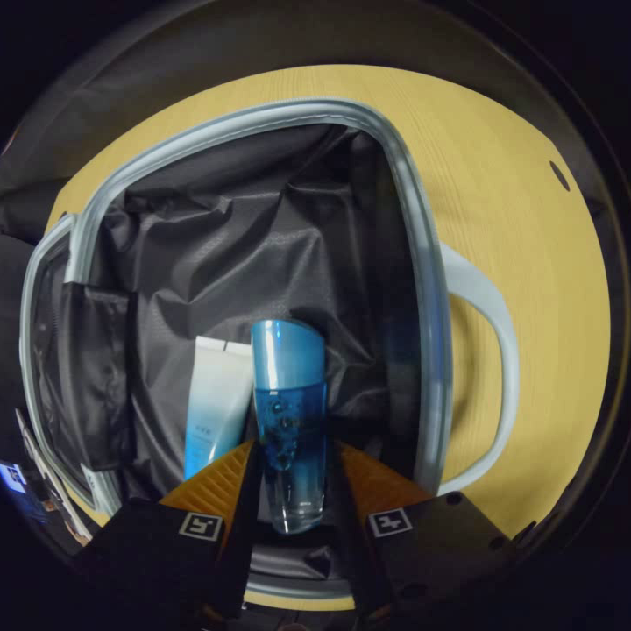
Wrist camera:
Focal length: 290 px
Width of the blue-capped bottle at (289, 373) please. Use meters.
0.033 meters
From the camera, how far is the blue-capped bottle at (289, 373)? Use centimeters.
13.6 centimeters
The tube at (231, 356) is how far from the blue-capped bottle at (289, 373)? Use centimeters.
6.6 centimeters
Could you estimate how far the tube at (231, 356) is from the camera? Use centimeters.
18.9 centimeters
